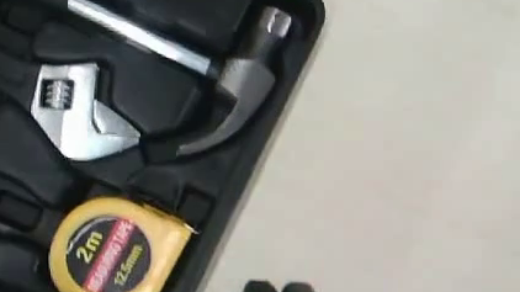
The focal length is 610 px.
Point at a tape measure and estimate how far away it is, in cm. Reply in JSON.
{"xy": [105, 259], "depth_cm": 28.1}
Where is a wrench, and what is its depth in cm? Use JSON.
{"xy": [73, 112], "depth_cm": 29.2}
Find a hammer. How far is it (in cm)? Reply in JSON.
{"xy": [229, 75], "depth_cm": 30.5}
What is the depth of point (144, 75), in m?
0.299
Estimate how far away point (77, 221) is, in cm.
28.1
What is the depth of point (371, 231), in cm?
33.1
